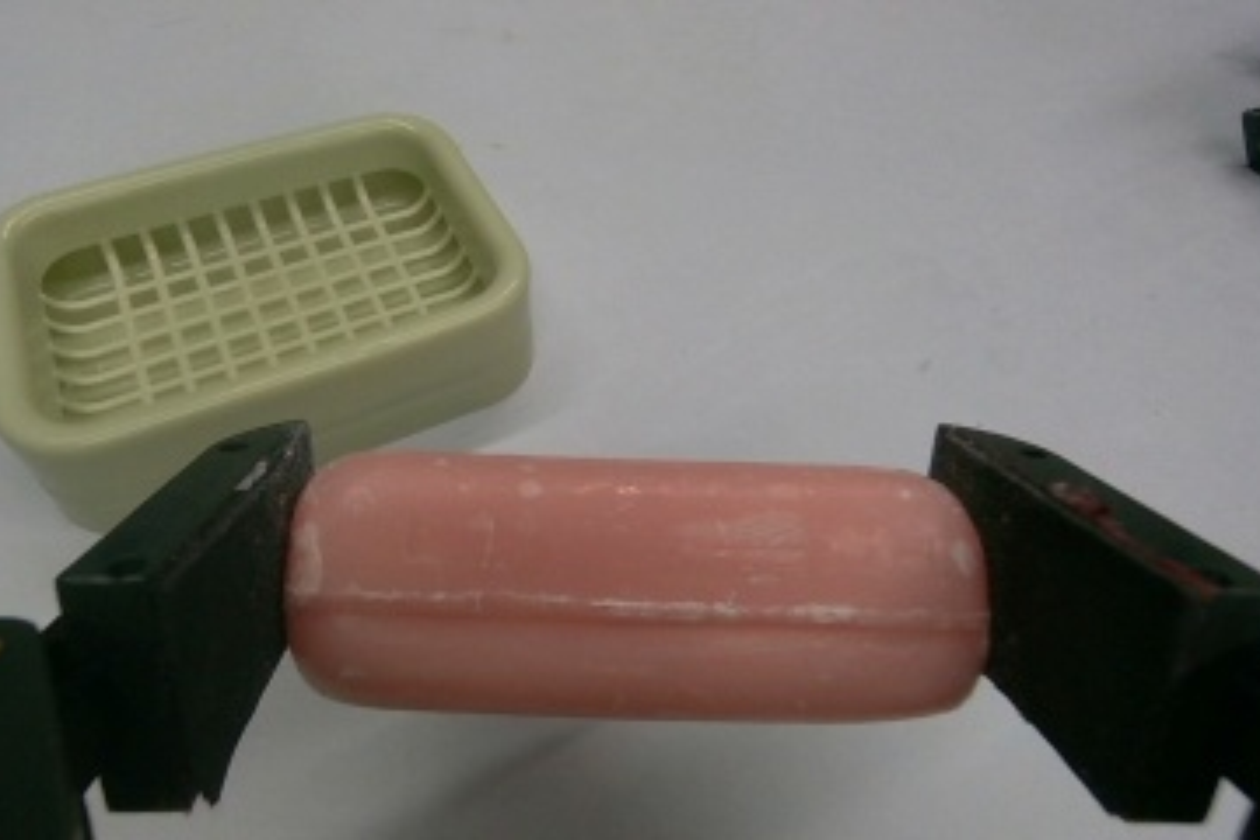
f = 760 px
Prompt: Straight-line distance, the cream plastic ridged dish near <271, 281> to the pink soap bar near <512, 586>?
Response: Roughly 0.153 metres

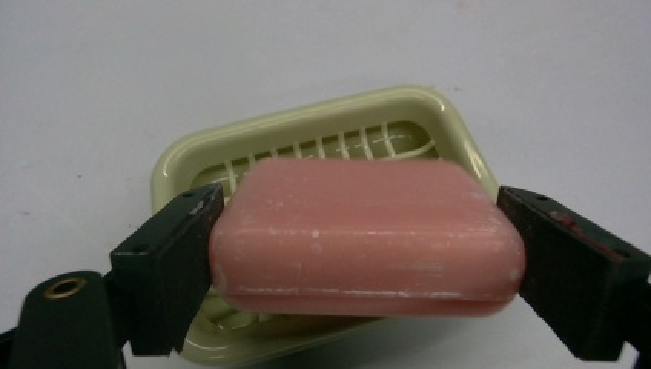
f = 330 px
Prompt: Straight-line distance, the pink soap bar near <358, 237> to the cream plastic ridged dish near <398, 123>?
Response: Roughly 0.084 metres

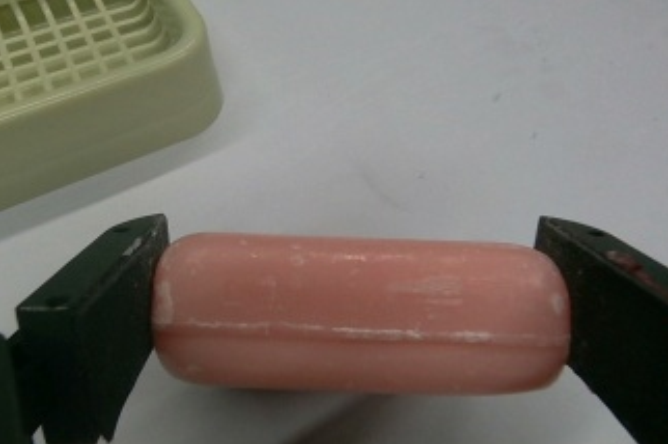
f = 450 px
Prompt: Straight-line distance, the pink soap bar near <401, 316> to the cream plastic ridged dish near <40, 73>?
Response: Roughly 0.153 metres

